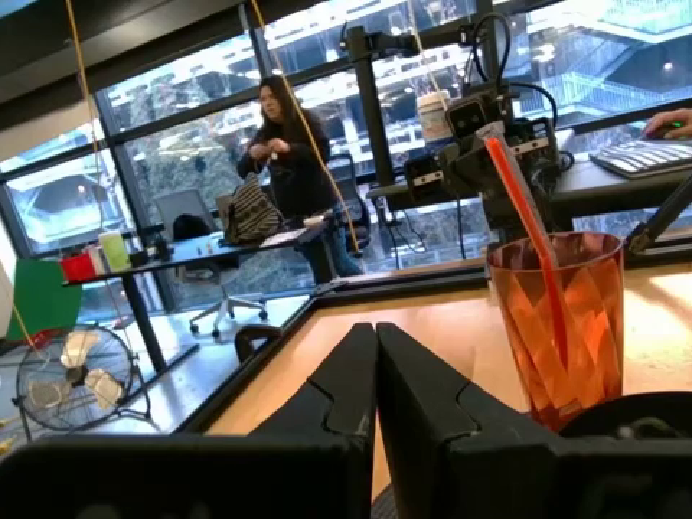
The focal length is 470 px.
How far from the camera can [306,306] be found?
0.85m

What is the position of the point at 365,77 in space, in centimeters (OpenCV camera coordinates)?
(4.7, -45.0, 115.6)

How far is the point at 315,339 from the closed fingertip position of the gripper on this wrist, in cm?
63.9

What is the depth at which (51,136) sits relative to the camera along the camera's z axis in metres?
3.82

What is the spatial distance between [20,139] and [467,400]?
191.12 inches

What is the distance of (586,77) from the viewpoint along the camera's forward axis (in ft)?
9.99

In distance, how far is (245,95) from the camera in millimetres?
3506

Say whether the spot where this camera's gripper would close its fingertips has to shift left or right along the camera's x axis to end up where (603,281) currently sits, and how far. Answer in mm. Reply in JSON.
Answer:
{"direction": "right", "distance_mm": 169}

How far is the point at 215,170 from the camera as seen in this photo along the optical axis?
12.155 ft

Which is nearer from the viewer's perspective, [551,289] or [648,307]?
[551,289]

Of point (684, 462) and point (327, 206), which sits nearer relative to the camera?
point (684, 462)

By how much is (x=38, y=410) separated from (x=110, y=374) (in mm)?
393

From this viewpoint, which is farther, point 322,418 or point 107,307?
point 107,307

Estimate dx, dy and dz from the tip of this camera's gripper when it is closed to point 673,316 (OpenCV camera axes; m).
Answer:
(0.366, 0.045, 0.427)

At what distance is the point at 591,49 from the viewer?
300.2 centimetres

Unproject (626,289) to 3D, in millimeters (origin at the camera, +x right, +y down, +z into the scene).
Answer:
(379, 40, 638)

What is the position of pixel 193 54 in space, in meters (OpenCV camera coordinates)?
(-1.163, -1.567, 3.527)

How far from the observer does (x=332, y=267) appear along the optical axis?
266.1cm

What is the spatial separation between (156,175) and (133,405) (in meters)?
1.97

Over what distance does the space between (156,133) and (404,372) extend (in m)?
4.11

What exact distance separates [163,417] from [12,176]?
3051 mm

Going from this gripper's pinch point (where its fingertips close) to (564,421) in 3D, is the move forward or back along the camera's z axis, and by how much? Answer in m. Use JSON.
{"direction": "forward", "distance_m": 0.243}

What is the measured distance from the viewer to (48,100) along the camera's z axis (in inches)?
147.35

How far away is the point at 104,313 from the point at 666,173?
3839 millimetres

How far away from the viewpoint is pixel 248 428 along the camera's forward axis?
0.52 m

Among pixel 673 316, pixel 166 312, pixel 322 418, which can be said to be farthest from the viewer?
pixel 166 312

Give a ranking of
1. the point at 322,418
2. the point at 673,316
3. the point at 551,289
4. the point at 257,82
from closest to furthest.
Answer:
the point at 322,418, the point at 551,289, the point at 673,316, the point at 257,82
